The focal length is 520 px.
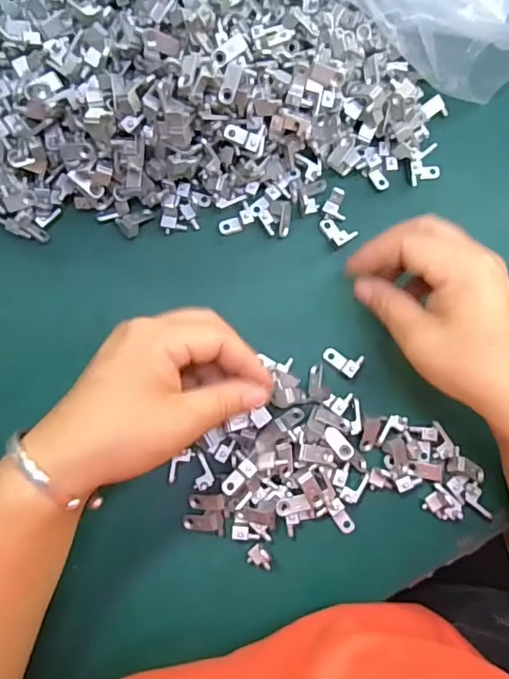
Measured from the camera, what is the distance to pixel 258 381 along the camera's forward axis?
0.276 metres

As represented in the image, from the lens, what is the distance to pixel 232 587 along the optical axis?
316mm

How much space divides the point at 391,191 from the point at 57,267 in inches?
9.17

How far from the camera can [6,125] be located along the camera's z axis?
314 mm

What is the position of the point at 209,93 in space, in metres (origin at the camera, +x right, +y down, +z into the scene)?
(-0.027, -0.148, 0.314)

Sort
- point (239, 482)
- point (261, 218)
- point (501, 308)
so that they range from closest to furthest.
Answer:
1. point (501, 308)
2. point (239, 482)
3. point (261, 218)

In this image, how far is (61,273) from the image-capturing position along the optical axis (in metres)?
0.348

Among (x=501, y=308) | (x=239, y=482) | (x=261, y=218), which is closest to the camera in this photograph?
(x=501, y=308)

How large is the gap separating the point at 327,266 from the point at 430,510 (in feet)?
0.555

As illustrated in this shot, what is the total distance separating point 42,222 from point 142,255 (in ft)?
0.218

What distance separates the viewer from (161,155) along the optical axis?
32.3 centimetres

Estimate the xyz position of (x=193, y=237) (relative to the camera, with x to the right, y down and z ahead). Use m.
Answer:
(-0.041, -0.068, 0.352)

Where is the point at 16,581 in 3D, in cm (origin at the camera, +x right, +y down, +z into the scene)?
(-11.1, 11.2, 24.5)

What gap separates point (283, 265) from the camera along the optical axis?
354mm

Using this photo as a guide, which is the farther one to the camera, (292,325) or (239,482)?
(292,325)

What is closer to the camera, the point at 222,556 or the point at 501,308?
the point at 501,308

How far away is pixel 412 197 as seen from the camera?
0.366 meters

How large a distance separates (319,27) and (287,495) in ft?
0.967

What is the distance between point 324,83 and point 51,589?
0.329 metres

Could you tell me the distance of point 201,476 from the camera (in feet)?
1.058

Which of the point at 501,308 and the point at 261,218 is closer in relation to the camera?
the point at 501,308

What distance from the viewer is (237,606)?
31.4 cm

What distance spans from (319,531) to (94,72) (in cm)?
30.7
